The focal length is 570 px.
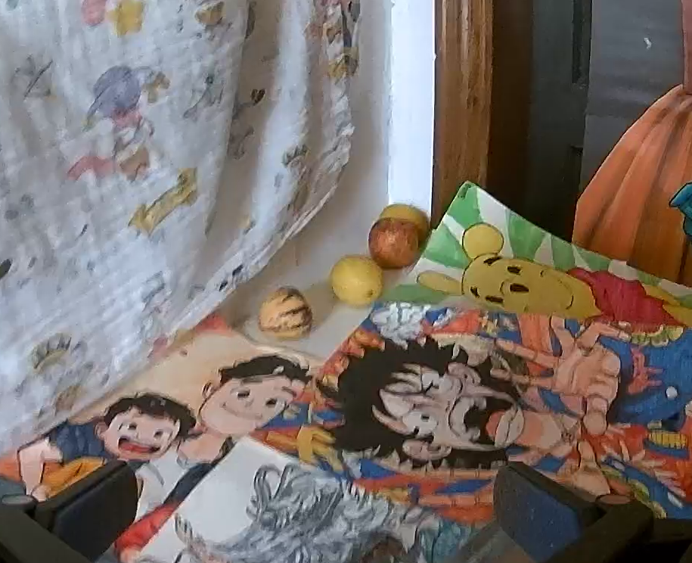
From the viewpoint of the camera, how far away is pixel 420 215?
0.77 metres

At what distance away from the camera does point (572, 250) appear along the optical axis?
727 mm

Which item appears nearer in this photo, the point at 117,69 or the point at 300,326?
the point at 117,69

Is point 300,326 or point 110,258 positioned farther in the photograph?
point 300,326

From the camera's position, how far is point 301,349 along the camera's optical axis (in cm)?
53.7

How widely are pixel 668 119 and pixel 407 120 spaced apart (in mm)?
426

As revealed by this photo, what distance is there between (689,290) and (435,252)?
0.36 metres

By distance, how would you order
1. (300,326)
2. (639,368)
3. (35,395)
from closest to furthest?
(35,395) → (639,368) → (300,326)

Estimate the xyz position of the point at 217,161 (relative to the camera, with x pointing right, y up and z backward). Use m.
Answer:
(-0.107, 0.102, -0.456)

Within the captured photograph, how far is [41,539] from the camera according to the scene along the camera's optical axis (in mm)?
74

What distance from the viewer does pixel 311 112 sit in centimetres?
57.1

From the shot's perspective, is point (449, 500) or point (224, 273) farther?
point (224, 273)

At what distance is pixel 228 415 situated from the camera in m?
0.45

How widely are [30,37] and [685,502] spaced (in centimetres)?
54.9

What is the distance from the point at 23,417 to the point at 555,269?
0.62 m

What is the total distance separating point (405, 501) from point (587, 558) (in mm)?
301

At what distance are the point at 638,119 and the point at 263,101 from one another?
0.61m

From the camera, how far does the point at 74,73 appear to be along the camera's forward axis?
32.3cm

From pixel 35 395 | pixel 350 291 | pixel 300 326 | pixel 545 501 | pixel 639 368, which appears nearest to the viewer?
pixel 545 501

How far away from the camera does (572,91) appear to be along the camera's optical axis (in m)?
0.83

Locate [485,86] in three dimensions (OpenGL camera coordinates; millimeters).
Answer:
(183, 255, -685)

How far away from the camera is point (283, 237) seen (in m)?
0.57

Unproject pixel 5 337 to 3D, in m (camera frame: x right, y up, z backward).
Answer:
(-0.224, -0.033, -0.319)
